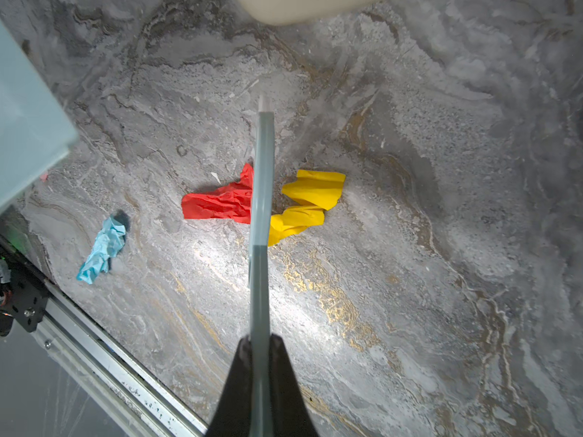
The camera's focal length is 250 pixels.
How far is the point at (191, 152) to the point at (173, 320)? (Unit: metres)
~0.183 m
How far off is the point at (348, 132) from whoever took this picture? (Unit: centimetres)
~22.1 cm
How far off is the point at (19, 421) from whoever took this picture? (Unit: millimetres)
~342 mm
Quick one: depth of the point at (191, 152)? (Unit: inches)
~10.0 in
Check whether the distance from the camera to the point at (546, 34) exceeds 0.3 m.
No
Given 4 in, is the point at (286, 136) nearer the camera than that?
No
